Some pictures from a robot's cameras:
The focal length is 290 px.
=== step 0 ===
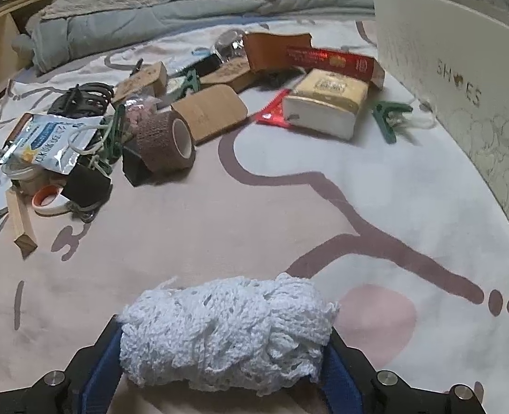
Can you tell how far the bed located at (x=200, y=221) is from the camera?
16 cm
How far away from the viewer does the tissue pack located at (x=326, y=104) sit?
19 cm
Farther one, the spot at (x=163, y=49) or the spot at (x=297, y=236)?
The spot at (x=163, y=49)
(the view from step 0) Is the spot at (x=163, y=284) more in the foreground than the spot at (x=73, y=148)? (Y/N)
Y
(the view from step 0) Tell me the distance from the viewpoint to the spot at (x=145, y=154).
18 cm
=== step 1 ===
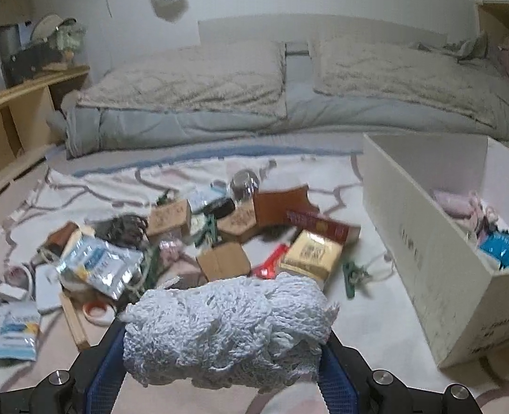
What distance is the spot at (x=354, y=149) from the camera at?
70 cm
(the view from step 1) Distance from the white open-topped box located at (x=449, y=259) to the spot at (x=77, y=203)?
61 cm
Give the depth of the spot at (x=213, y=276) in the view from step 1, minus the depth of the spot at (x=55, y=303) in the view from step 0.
18 cm
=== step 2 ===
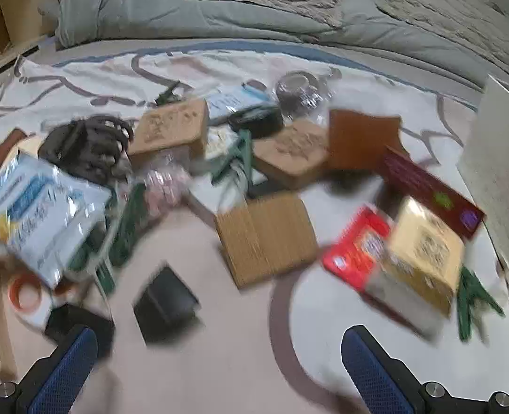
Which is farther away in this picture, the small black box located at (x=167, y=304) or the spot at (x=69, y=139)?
The spot at (x=69, y=139)
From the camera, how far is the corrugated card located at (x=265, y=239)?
16 cm
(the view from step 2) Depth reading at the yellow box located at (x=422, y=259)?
14 cm
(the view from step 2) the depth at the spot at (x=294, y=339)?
14 cm
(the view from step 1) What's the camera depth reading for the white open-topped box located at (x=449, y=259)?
20 cm
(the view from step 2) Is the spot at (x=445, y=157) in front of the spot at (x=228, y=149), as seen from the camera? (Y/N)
N
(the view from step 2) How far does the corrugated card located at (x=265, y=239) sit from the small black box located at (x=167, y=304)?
7 cm
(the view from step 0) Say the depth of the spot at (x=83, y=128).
22 cm
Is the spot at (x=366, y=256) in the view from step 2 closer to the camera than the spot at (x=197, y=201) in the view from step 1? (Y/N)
Y
